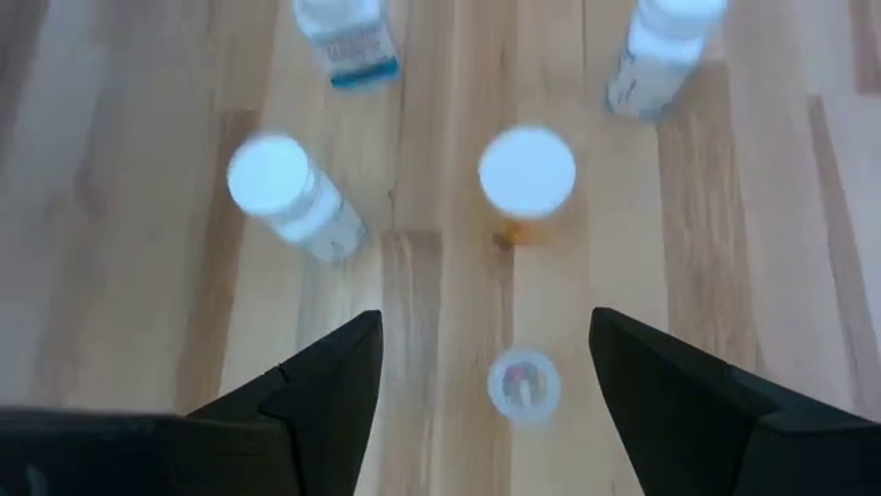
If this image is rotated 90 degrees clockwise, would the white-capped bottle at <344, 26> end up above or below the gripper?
Above
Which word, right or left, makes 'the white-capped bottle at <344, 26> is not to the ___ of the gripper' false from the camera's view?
Left
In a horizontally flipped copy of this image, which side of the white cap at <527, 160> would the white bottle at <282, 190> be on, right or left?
Right
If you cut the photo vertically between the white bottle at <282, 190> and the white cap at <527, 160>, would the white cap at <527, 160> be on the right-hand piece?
Yes
